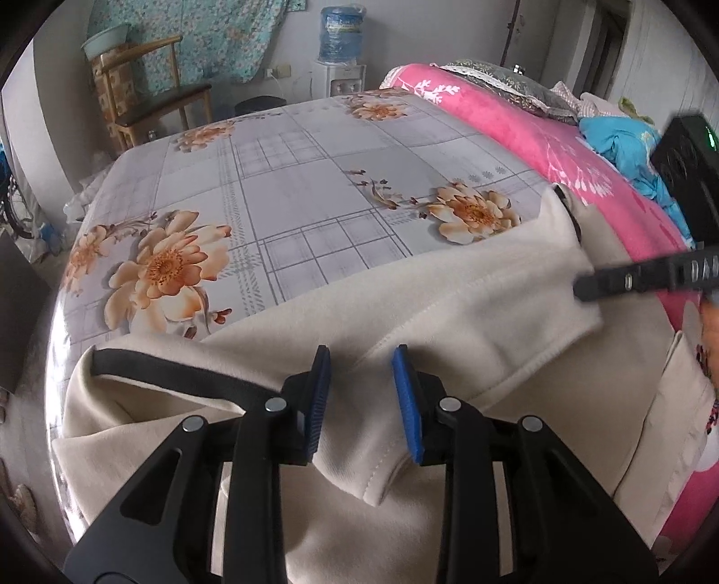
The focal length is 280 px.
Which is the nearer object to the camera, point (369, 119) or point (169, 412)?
point (169, 412)

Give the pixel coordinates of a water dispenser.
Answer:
[339, 59]

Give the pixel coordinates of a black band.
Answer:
(180,373)

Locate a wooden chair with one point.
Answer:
(148, 90)

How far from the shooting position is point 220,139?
307 millimetres

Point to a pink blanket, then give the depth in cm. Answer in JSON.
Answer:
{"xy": [539, 139], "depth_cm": 33.4}

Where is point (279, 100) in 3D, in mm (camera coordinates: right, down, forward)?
(-438, -991, 1180)

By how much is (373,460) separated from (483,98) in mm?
584

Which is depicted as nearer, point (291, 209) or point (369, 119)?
point (291, 209)

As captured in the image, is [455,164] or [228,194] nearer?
[228,194]

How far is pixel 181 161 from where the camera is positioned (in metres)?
0.27

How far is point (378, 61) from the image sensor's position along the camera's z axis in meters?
1.45

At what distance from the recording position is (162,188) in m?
0.23

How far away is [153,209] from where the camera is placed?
0.702 feet

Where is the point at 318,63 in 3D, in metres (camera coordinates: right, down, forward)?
(-0.269, -1.377, 1.275)

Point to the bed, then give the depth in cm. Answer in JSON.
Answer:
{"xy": [288, 180], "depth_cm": 24.6}

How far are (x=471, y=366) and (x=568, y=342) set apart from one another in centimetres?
6.9

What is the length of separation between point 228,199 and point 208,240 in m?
0.05

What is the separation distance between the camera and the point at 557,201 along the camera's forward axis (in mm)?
184

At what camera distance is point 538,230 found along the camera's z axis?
0.18 m

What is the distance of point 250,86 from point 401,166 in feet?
5.34

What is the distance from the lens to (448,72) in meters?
0.51
